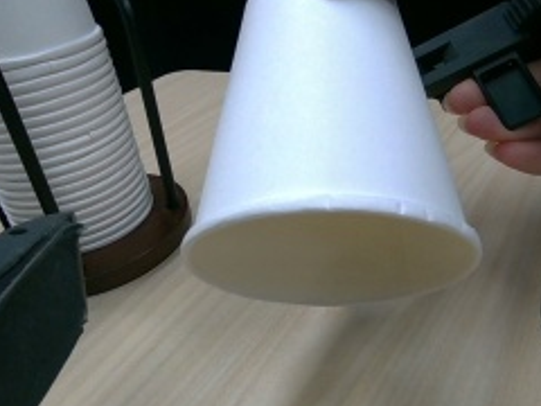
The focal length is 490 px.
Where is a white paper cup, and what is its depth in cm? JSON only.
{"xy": [330, 226], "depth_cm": 10.7}
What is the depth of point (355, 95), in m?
0.12
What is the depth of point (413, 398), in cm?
16.6
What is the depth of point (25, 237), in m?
0.08
